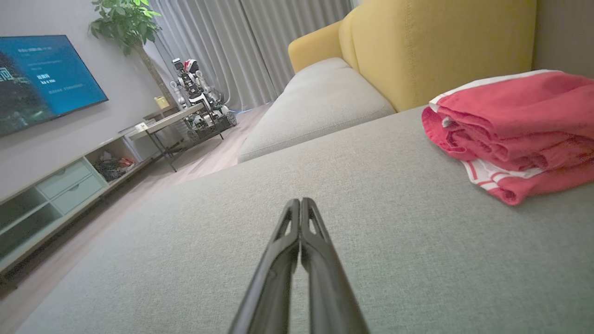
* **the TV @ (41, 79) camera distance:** 193 cm.
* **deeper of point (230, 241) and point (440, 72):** Point (440, 72).
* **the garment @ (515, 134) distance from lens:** 20 cm.
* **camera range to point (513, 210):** 21 cm.
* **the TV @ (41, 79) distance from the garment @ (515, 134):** 311 cm.
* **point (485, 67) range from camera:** 54 cm.
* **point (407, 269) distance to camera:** 20 cm.
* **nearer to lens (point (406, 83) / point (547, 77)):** Point (547, 77).
